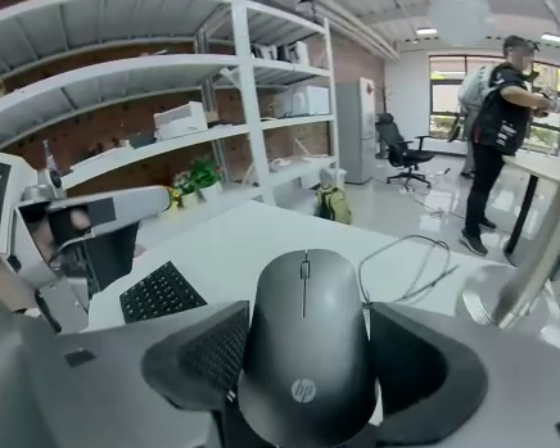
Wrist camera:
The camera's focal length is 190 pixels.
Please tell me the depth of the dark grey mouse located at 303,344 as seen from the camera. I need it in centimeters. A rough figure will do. 8 centimeters.
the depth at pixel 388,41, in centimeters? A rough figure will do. 316 centimeters.
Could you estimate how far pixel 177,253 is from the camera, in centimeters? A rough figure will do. 47 centimeters.
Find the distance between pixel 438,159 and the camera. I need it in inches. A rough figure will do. 133 inches.
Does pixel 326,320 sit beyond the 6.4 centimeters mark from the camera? Yes.
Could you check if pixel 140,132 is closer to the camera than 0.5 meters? No.
